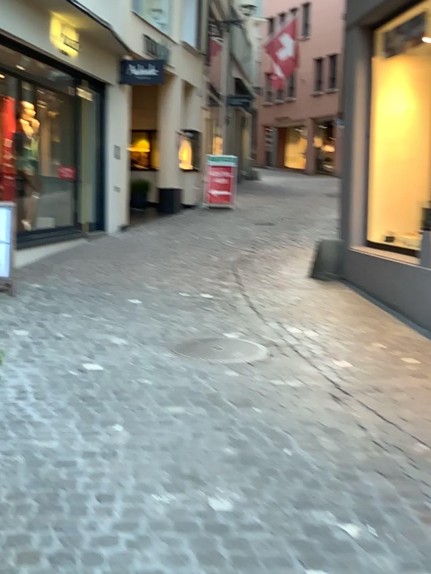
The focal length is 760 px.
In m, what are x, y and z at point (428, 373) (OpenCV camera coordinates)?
(1.39, 0.57, 5.02)

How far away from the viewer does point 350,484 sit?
3.28 meters

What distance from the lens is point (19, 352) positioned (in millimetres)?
4940

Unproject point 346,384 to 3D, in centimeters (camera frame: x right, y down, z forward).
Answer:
(81, 60, 472)

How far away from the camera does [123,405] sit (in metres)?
4.10

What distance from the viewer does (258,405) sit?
4246mm

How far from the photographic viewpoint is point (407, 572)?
259cm

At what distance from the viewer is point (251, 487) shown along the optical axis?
3.17 metres

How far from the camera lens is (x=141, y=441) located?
142 inches

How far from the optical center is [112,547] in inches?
103

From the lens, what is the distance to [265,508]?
299cm
